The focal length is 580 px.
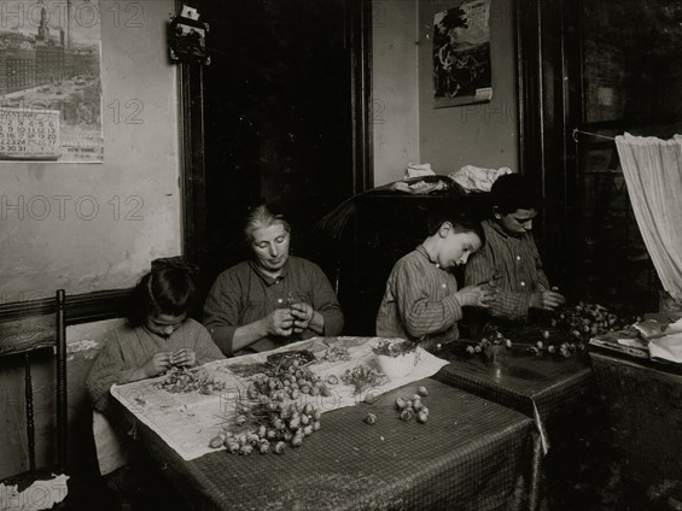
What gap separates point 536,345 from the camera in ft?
8.00

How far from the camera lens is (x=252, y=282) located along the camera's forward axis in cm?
311

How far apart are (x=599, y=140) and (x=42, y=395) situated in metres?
3.33

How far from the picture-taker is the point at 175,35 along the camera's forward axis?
3.10 meters

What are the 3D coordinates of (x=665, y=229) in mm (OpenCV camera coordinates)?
(1498, -120, 2688)

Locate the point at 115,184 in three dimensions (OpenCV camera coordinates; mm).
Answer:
(-1185, -370, 3043)

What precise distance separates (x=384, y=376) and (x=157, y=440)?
81 cm

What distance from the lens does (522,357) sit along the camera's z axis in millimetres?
2353

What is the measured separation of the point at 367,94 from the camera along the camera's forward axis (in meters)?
4.10

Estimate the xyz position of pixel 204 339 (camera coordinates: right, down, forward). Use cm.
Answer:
(-63, 39, 268)

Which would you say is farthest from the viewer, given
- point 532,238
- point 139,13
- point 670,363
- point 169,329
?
point 532,238

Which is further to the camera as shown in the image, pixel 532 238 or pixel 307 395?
pixel 532 238

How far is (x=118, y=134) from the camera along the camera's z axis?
3.03 m

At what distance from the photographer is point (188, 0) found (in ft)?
10.6

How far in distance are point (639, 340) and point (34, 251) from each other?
2.67 meters

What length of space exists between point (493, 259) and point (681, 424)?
1.63m

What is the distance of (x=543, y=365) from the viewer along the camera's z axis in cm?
224

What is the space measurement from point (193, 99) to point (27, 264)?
1.23 meters

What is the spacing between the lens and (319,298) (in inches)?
127

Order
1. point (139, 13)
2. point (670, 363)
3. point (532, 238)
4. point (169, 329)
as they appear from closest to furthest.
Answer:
point (670, 363)
point (169, 329)
point (139, 13)
point (532, 238)

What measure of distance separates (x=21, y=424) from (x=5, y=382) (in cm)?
23

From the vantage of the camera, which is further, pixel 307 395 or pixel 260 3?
pixel 260 3

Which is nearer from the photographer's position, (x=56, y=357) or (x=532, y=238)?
(x=56, y=357)
